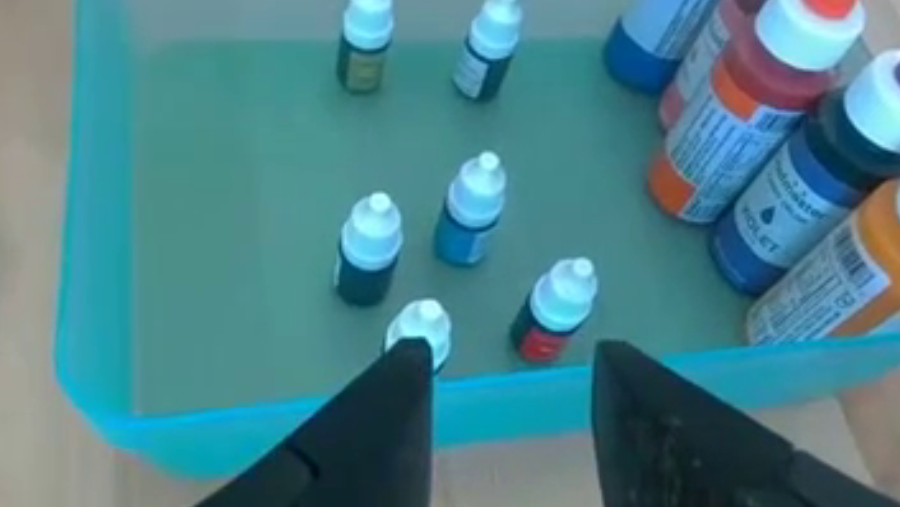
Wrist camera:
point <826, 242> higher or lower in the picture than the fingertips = higher
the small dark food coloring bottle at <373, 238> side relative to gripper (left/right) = left
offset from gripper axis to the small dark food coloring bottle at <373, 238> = left by 1.1 inches and down by 0.9 inches
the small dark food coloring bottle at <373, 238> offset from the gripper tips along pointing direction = 5.1 inches
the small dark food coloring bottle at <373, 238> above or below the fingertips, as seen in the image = above
